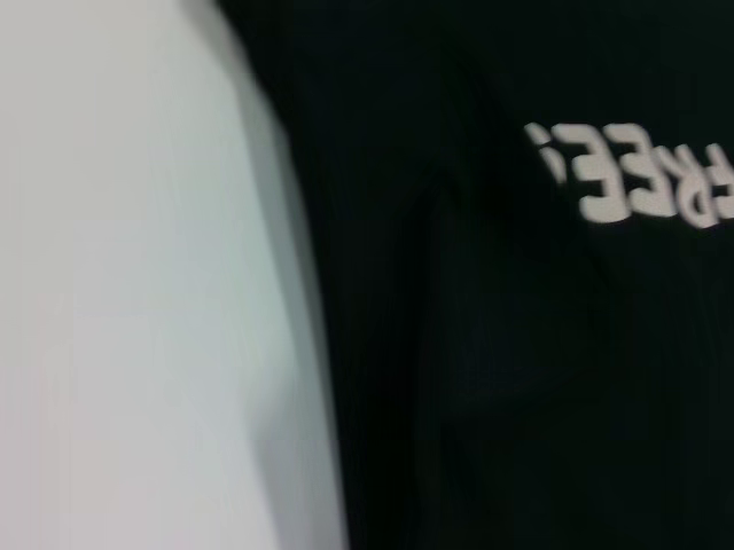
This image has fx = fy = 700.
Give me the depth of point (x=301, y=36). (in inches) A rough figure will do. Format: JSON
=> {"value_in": 11}
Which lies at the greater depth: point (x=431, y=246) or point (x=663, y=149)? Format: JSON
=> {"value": "point (x=663, y=149)"}
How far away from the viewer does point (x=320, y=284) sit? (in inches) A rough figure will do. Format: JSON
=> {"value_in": 9}
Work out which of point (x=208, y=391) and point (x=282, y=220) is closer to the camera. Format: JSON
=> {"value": "point (x=208, y=391)"}
